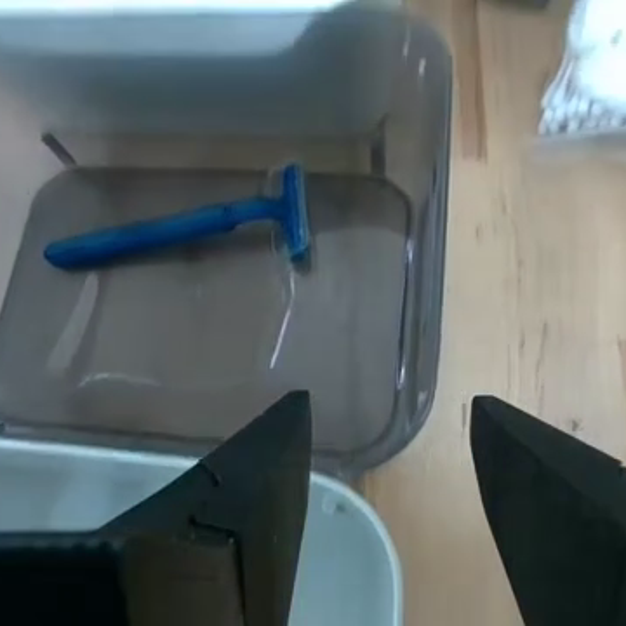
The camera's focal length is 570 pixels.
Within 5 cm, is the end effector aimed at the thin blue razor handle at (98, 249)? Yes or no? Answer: No
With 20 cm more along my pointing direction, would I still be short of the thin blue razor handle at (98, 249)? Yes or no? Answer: No
